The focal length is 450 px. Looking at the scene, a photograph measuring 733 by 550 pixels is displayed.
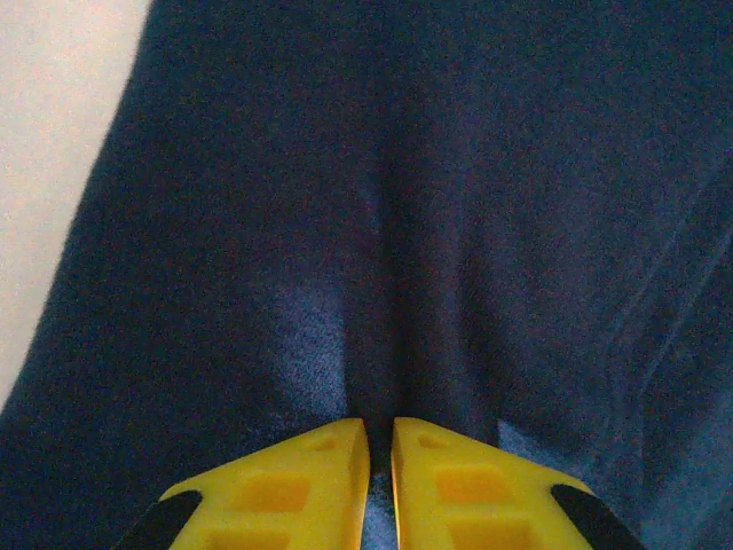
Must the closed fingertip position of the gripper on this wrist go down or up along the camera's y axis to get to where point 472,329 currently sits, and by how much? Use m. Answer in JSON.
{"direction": "up", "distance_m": 0.024}

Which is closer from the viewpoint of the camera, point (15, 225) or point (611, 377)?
point (15, 225)

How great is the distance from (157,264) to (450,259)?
56 mm

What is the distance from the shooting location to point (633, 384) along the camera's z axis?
10.0cm

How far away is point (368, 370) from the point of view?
93 millimetres

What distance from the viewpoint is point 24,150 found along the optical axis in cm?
7.2

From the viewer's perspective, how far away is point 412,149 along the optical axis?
0.084 meters

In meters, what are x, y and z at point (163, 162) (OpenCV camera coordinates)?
(-0.036, -0.020, 0.080)

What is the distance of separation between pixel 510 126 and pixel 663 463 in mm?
86

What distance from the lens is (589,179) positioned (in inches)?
3.56

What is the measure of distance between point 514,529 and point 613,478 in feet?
0.197

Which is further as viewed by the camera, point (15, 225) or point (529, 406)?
point (529, 406)

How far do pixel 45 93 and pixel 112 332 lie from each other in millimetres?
42

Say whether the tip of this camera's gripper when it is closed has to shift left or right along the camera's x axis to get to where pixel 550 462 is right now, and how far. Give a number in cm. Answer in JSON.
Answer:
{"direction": "right", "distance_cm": 4.0}

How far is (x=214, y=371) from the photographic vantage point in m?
0.089

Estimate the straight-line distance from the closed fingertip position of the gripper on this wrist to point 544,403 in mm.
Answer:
38

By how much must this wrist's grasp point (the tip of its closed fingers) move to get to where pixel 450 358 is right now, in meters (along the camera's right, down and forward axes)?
(0.016, -0.017, 0.000)

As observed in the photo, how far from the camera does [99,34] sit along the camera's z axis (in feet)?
0.232

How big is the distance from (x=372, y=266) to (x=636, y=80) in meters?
0.064

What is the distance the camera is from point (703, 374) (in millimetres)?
102

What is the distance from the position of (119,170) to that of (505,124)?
0.071 meters

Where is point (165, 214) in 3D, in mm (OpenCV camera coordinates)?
(-37, -11, 82)

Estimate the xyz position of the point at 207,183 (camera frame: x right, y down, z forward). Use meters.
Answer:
(-0.029, -0.017, 0.082)

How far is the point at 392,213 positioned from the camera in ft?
0.288
